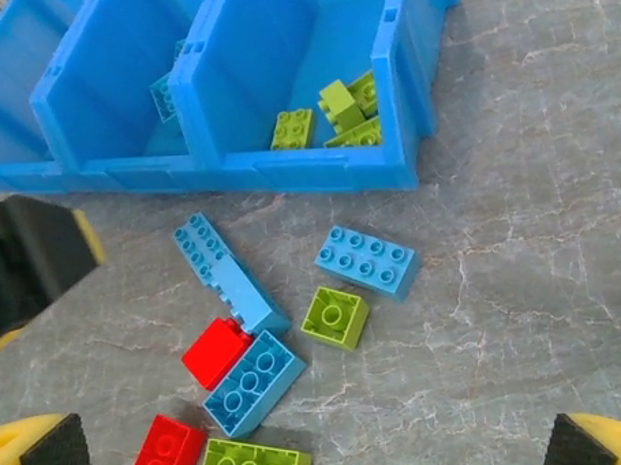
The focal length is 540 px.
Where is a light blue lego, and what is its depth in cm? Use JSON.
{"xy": [251, 304], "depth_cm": 35.8}
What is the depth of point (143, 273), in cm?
45.6
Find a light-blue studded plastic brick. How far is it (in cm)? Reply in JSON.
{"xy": [268, 371], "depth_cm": 34.1}
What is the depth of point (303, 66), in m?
0.49
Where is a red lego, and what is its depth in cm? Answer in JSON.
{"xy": [169, 453], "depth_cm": 34.1}
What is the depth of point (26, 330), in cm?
48.3
